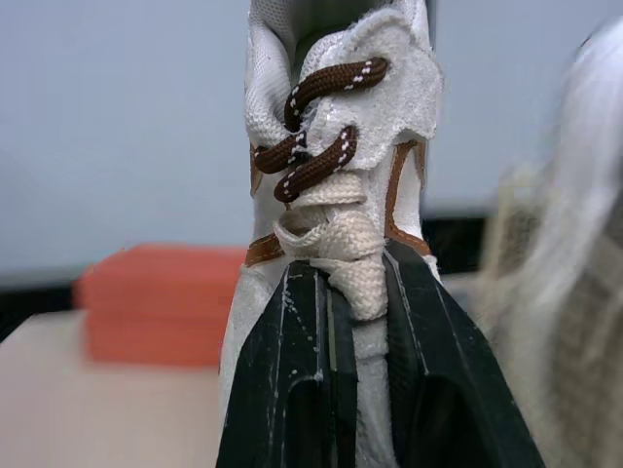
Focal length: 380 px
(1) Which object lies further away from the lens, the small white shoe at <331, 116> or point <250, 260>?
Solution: point <250, 260>
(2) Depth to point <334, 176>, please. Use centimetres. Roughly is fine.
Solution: 8 cm
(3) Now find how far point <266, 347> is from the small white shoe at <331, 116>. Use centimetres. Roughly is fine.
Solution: 5 cm
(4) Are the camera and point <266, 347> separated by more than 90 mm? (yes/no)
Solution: no
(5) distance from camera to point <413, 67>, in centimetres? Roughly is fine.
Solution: 9 cm
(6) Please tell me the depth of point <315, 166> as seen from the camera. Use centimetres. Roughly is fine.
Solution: 8 cm
